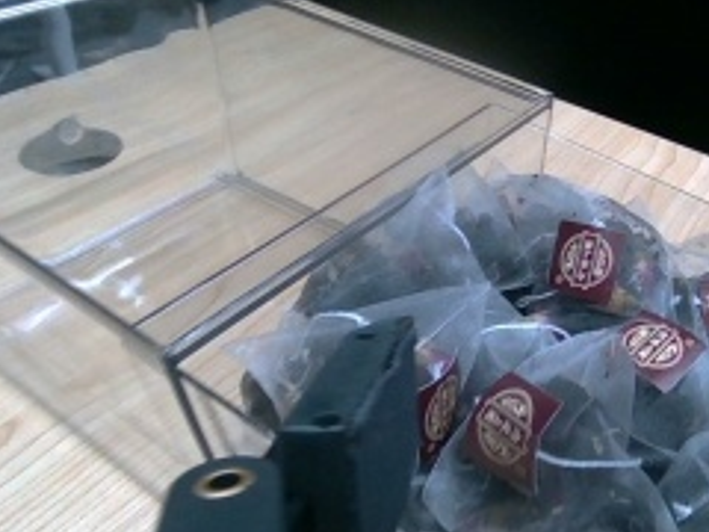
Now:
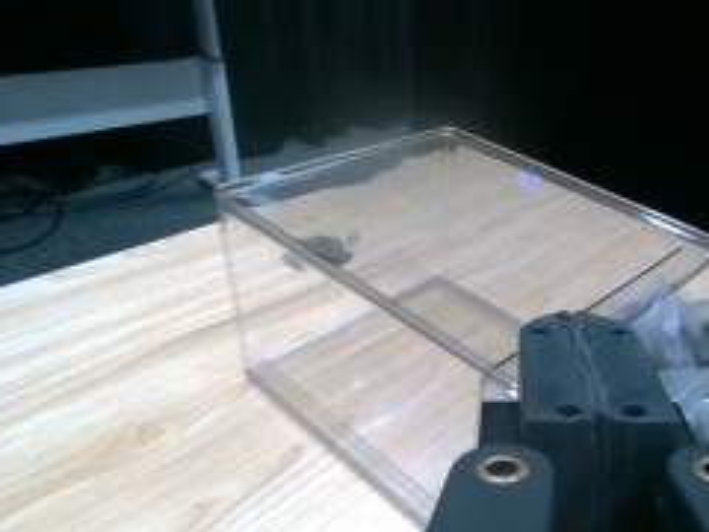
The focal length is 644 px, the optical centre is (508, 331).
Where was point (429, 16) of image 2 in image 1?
out of view
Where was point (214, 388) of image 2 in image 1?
out of view
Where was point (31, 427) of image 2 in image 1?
out of view
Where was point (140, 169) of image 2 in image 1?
out of view
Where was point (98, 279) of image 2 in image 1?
out of view
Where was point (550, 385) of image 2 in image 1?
on the gripper
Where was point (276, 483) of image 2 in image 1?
out of view
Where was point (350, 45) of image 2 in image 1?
out of view
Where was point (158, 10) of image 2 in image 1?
out of view
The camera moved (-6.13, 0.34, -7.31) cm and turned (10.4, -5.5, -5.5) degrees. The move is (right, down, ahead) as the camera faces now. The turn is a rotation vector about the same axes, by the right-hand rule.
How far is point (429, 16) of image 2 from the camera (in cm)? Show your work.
Match in image 1: out of view, so can't triangulate
Depth ≈ 132.4 cm
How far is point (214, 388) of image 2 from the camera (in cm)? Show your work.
Match in image 1: out of view, so can't triangulate
Depth ≈ 34.4 cm
